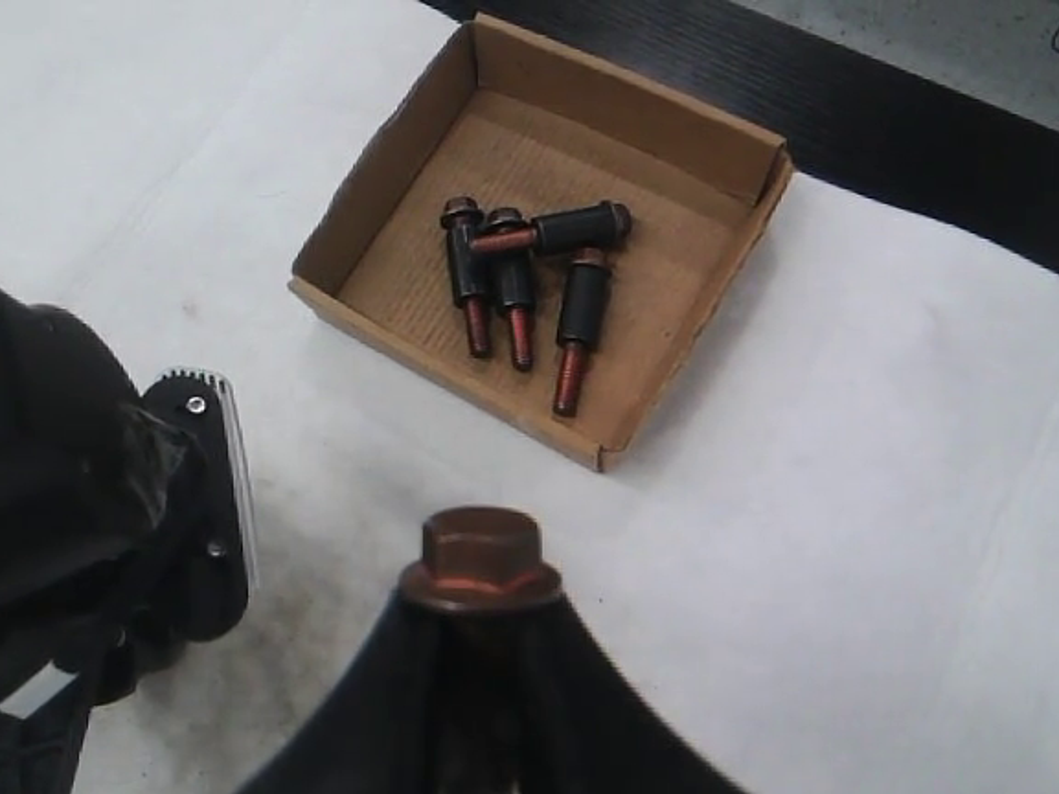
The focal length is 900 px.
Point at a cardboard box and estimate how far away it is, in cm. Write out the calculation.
Position in the image: (701, 157)
Edges: (448, 388), (628, 72)
Apparent size = sqrt((628 - 448)^2 + (388 - 72)^2) = 364 px
True size ≈ 16.0 cm
Distance from the camera = focal length * true size / apparent size = 900 * 16.0 / 364 = 39.6 cm
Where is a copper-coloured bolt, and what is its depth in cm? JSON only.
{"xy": [478, 561], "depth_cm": 10.7}
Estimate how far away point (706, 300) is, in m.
0.373
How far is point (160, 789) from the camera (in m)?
0.361
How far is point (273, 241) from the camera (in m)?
0.431
